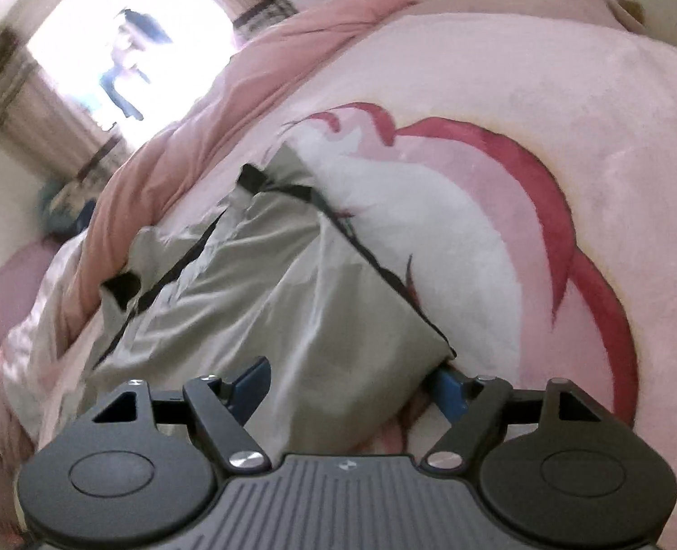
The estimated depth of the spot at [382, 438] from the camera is 0.137 meters.
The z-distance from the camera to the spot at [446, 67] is 0.302 meters.
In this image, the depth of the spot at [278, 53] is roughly 0.716 meters.
